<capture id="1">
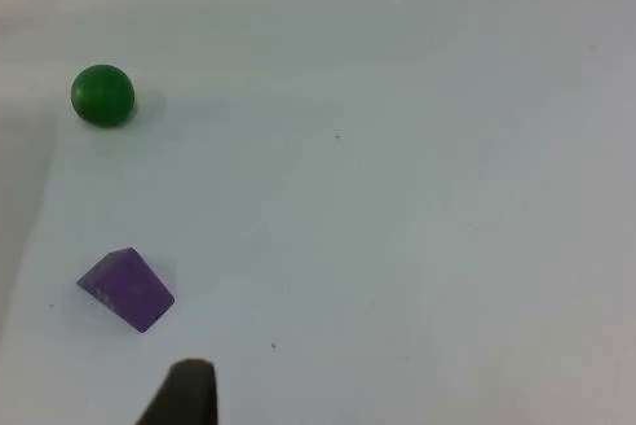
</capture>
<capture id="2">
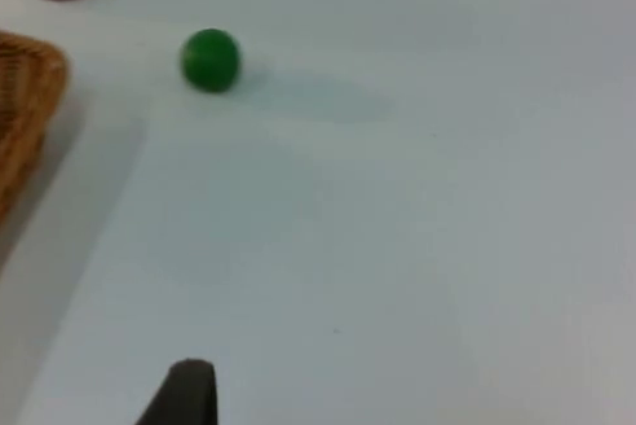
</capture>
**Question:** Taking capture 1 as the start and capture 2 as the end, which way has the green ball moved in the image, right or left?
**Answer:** right

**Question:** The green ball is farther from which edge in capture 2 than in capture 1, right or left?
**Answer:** left

